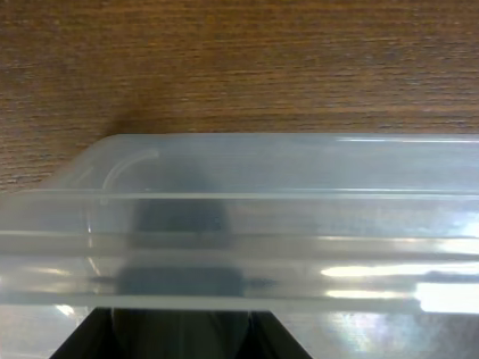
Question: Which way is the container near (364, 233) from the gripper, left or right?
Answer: right

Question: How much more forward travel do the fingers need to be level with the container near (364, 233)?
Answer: 5.1 cm

